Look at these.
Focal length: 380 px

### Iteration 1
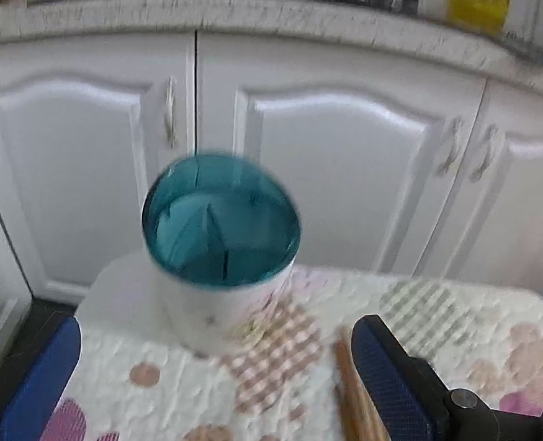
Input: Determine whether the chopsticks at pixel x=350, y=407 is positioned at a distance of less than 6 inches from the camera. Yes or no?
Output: No.
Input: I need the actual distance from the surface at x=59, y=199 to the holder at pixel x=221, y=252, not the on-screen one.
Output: 19.6 inches.
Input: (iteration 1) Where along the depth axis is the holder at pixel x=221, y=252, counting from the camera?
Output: 12.8 inches.

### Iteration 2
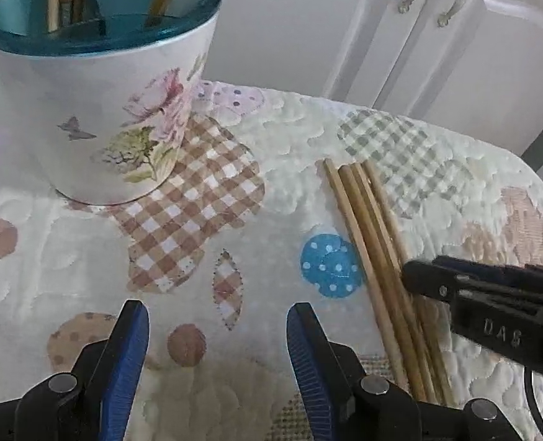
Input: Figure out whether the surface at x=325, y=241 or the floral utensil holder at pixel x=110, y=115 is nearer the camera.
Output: The floral utensil holder at pixel x=110, y=115.
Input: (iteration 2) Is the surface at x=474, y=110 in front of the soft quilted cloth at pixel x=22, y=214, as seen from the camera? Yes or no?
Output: No.
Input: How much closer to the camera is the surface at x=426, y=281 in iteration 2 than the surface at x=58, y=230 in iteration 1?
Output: 19.8 inches.
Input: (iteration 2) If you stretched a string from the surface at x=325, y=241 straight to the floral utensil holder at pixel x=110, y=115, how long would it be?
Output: 5.7 inches.
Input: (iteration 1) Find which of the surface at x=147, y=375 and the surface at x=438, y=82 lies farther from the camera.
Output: The surface at x=438, y=82.
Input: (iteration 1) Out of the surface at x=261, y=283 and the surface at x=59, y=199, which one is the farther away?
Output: The surface at x=59, y=199.
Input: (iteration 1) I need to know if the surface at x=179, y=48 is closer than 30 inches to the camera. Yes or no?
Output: Yes.
